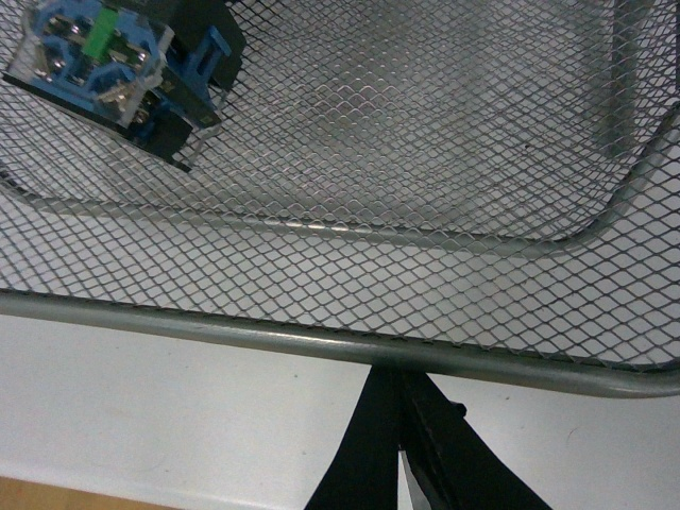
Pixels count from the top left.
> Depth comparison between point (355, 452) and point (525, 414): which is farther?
point (525, 414)
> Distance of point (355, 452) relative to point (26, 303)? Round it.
0.08 m
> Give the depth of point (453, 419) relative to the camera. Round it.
0.07 m
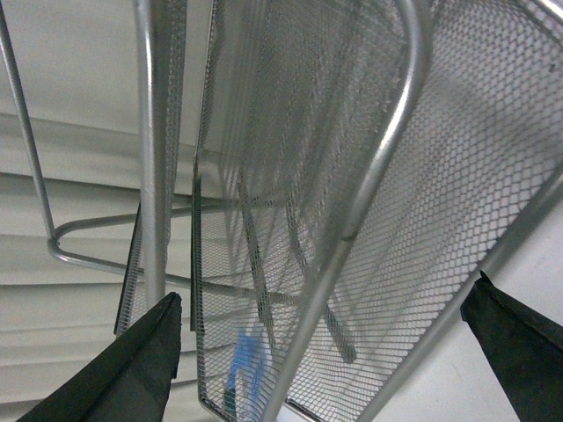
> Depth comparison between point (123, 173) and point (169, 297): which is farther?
point (123, 173)
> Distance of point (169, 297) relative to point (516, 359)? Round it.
0.09 m
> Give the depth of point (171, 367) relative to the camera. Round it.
0.09 m
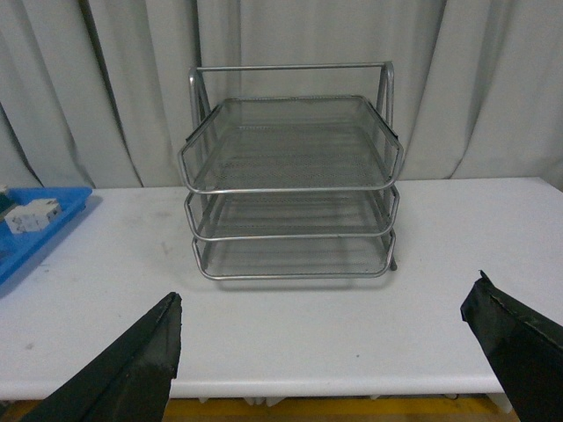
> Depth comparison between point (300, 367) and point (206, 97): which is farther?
point (206, 97)
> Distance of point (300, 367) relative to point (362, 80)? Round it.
0.51 m
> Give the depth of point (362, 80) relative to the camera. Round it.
0.64 m
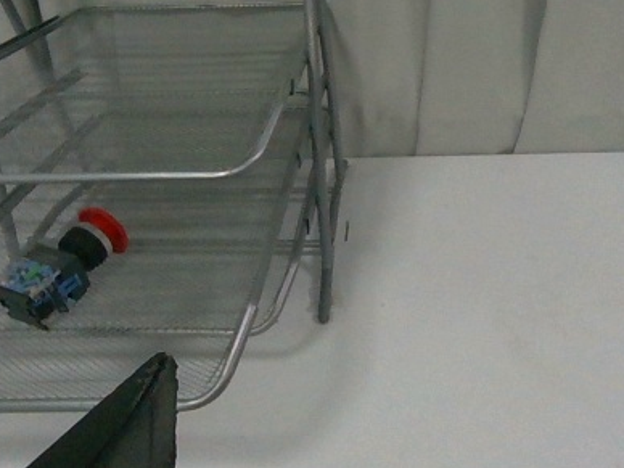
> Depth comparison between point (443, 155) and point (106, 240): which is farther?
point (443, 155)
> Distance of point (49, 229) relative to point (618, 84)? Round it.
0.60 m
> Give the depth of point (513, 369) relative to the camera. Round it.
0.47 m
